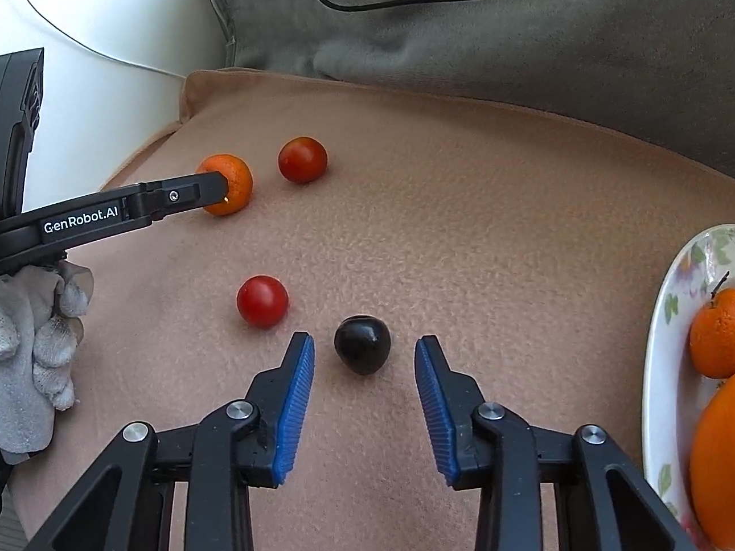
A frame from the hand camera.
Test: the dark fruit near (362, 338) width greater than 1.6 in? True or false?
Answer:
False.
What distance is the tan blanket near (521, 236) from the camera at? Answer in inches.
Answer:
6 in.
